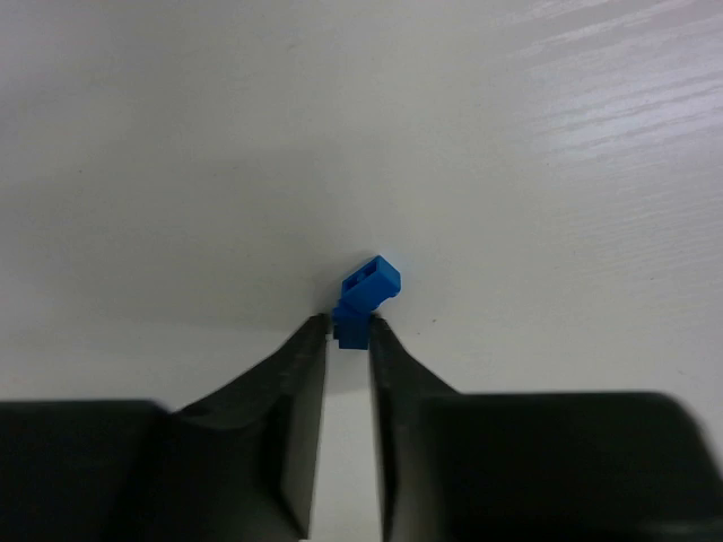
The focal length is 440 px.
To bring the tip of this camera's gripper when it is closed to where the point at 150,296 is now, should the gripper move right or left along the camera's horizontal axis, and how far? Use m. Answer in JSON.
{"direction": "left", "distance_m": 0.064}

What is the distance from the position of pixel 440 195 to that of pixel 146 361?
0.411 ft

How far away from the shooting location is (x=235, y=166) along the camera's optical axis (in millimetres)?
115

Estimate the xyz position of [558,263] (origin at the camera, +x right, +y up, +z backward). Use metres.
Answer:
(0.057, 0.002, -0.130)

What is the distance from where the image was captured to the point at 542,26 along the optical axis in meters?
0.092

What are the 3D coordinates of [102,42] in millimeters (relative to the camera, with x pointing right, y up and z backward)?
(-58, 51, -97)

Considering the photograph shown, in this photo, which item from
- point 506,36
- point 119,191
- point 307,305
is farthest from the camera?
point 307,305

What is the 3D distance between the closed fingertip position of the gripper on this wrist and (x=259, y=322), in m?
0.029

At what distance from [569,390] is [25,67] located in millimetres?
197

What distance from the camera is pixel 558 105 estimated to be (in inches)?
4.01

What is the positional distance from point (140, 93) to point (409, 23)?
0.211ft

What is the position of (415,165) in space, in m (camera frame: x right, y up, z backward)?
(0.013, 0.027, -0.112)

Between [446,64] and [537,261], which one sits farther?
[537,261]

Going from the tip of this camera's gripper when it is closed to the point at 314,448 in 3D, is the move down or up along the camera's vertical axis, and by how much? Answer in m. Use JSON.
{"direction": "down", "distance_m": 0.026}

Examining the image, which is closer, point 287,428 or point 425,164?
point 287,428

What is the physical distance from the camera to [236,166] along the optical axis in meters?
0.115

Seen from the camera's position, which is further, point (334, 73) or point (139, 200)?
point (139, 200)

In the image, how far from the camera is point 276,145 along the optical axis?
0.362ft

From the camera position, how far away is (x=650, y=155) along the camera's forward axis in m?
0.108

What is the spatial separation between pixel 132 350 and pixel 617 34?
174 millimetres

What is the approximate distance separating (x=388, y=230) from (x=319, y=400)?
50 millimetres

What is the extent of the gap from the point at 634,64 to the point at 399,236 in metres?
0.068

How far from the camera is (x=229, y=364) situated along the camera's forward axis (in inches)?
6.46

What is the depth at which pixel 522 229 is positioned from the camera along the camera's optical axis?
0.123 metres

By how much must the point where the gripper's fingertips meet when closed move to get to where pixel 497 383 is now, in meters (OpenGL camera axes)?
(0.056, -0.023, -0.016)

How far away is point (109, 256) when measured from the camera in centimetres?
13.5

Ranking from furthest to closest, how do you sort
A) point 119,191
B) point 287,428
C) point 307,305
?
point 307,305, point 119,191, point 287,428
